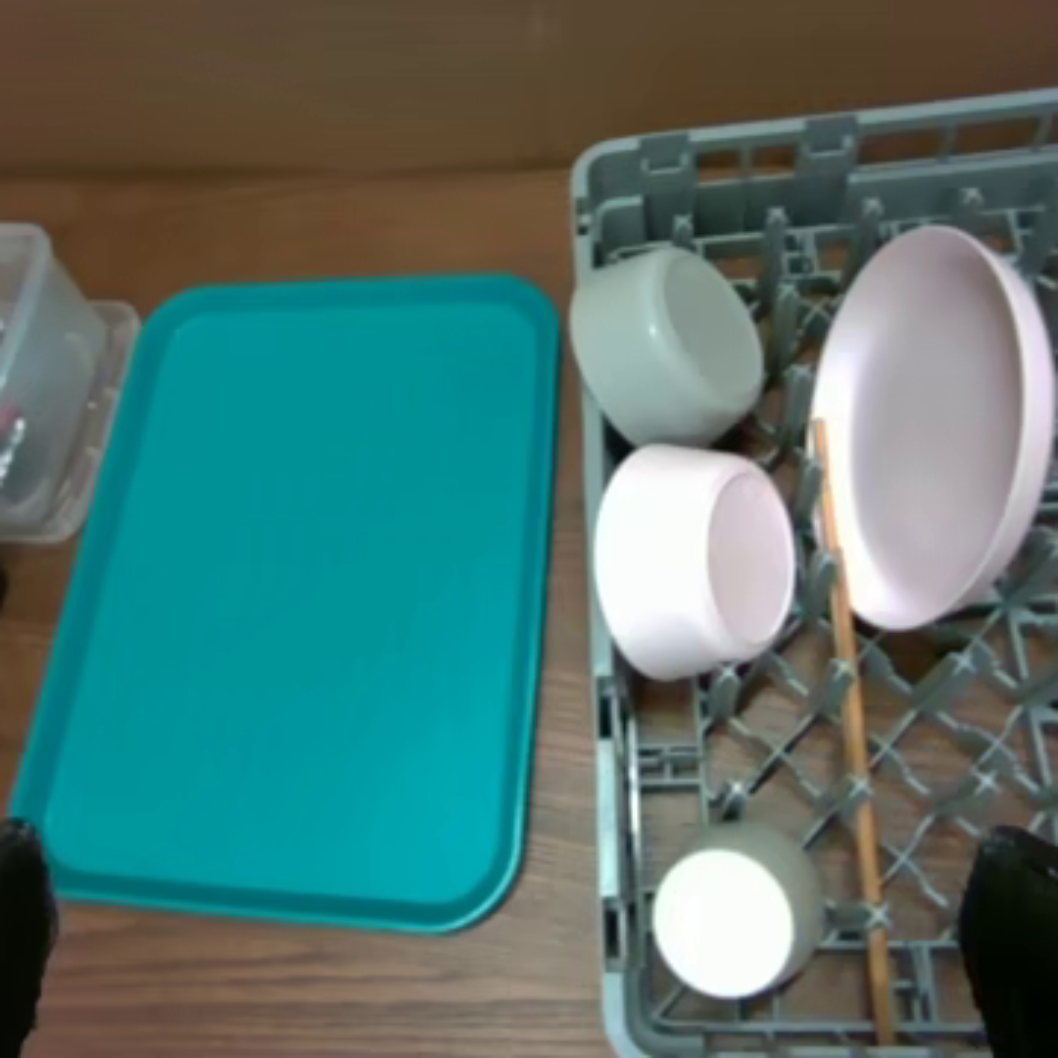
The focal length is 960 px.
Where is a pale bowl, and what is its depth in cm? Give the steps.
Location: (695, 559)
Endpoints: (695, 451), (695, 674)
Size in the image = 674 - 451 = 223 px
True size ≈ 10.4 cm
Depth = focal length * true size / size in the image = 960 * 10.4 / 223 = 44.8 cm
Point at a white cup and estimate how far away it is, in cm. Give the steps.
Location: (733, 918)
Endpoints: (680, 858), (798, 968)
Size in the image = sqrt((798 - 680)^2 + (968 - 858)^2) = 161 px
True size ≈ 6.1 cm
Depth = focal length * true size / size in the image = 960 * 6.1 / 161 = 36.4 cm
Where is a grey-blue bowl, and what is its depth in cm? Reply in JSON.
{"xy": [665, 339], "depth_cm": 47.0}
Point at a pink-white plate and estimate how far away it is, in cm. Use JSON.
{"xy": [930, 415], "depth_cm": 45.6}
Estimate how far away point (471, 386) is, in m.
0.628
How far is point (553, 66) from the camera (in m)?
0.614
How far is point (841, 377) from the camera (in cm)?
50.0
